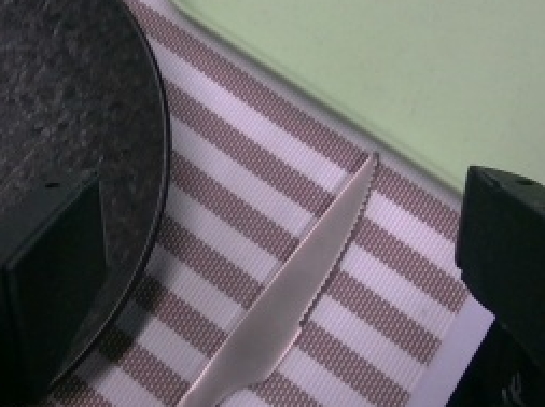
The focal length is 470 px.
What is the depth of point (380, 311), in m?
0.18
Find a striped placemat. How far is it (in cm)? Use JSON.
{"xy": [240, 169], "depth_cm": 19.8}
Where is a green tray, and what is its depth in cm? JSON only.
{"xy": [479, 20], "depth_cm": 20.9}
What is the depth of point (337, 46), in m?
0.21
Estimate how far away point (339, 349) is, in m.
0.18
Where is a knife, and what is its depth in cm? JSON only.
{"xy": [285, 300], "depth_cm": 18.5}
